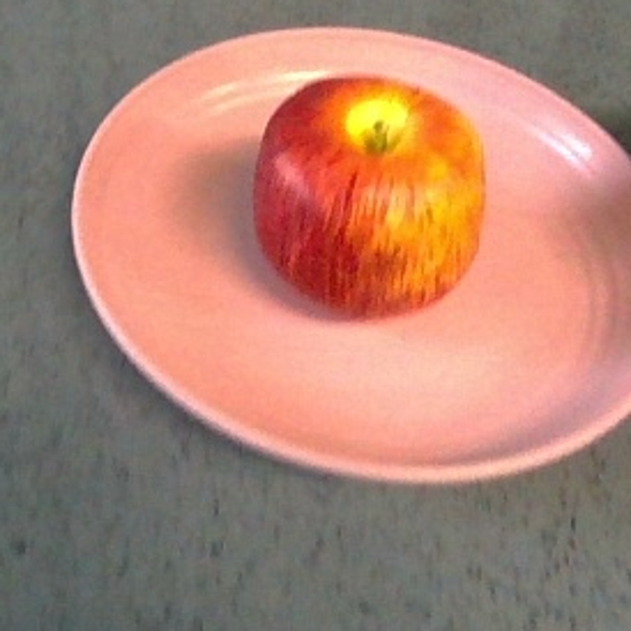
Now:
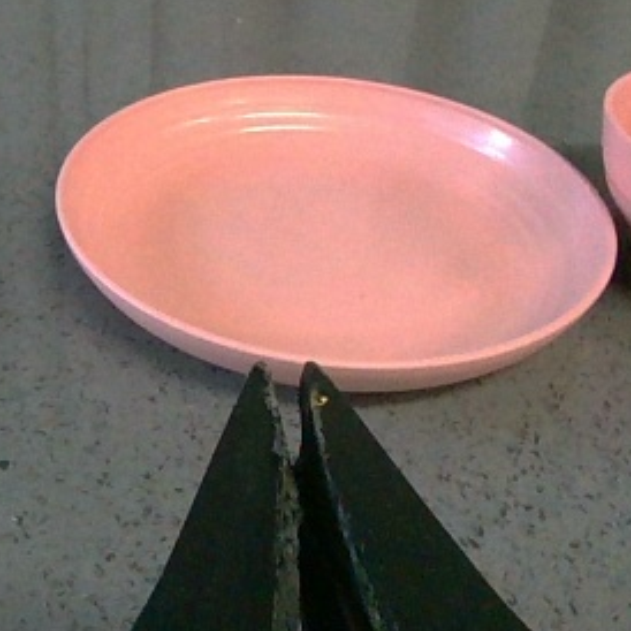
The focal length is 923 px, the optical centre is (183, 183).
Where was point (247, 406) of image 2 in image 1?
on the gripper
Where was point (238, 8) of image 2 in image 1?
out of view
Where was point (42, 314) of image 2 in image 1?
[57, 343]
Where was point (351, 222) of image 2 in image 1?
hidden
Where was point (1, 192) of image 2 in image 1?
[11, 167]
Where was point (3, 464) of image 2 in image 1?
[19, 546]
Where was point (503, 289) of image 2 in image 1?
[549, 324]
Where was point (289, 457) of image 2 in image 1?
on the gripper
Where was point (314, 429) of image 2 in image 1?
on the gripper
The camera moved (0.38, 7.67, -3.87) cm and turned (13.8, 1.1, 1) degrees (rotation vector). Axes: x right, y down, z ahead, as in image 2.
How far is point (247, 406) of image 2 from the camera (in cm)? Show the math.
Same point in image 1: it moves with the camera, so can't triangulate
Depth by eye ≈ 9.0 cm
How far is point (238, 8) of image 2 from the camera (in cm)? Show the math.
Same point in image 1: out of view, so can't triangulate
Depth by eye ≈ 60.9 cm
